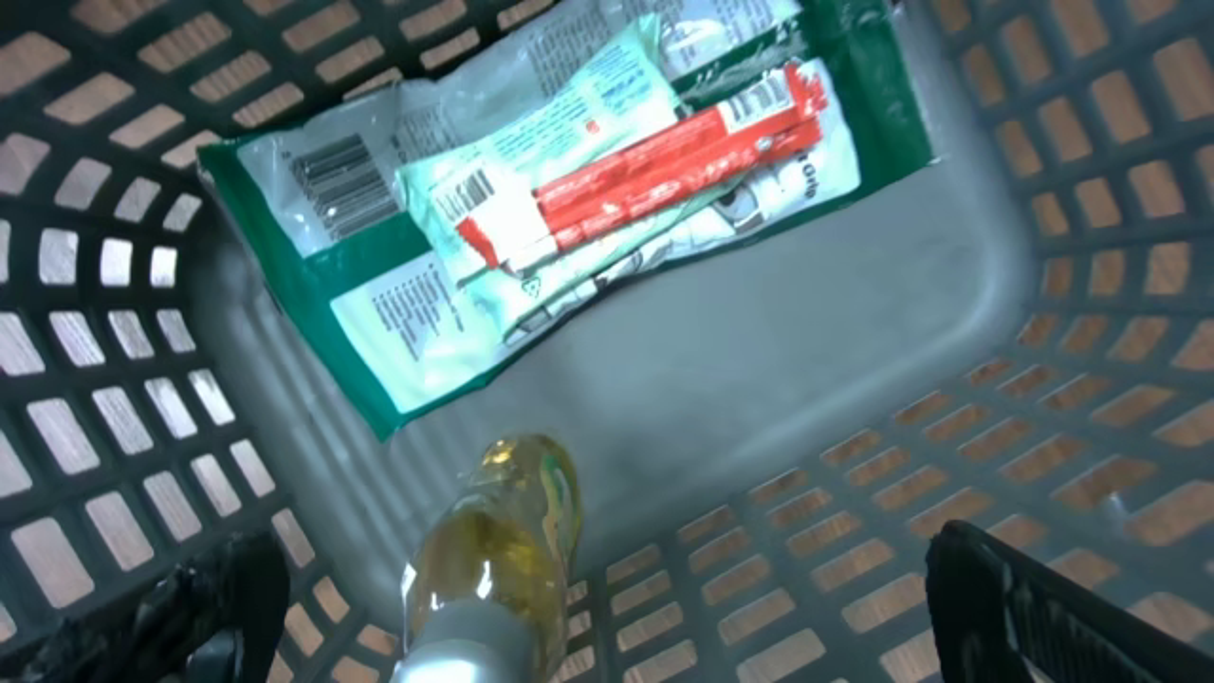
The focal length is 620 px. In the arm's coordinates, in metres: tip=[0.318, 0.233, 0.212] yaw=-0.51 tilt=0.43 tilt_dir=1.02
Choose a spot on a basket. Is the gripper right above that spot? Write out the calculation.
Basket: at (930, 363)
Spot straight below the gripper: (598, 405)
Offset right in the image: about 0.154 m
Offset up in the image: about 0.021 m
Image right, in the arm's axes = (cos(yaw), sin(yaw)) = (cos(-0.51), sin(-0.51)) = (0.873, -0.488)
Image up, in the arm's axes = (-sin(yaw), cos(yaw)) = (0.488, 0.873)
Move = offset right * image right + offset up * image up = 0.154 * (0.873, -0.488) + 0.021 * (0.488, 0.873) = (0.145, -0.057) m
Goal = tip + move = (0.318, 0.233) + (0.145, -0.057) = (0.463, 0.176) m
Length of the move = sqrt(0.145^2 + (-0.057)^2) = 0.156 m
Lined up (within 0.02 m)? 0.156 >= 0.02, so no
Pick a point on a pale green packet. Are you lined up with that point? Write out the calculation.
Pale green packet: at (617, 101)
Spot straight below the gripper: (598, 405)
Offset right in the image: about 0.006 m
Offset up in the image: about 0.126 m
Image right, in the arm's axes = (cos(yaw), sin(yaw)) = (cos(-0.51), sin(-0.51)) = (0.873, -0.488)
Image up, in the arm's axes = (-sin(yaw), cos(yaw)) = (0.488, 0.873)
Move = offset right * image right + offset up * image up = 0.006 * (0.873, -0.488) + 0.126 * (0.488, 0.873) = (0.067, 0.107) m
Goal = tip + move = (0.318, 0.233) + (0.067, 0.107) = (0.385, 0.340) m
Length of the move = sqrt(0.067^2 + 0.107^2) = 0.126 m
Lined up (within 0.02 m)? 0.126 >= 0.02, so no
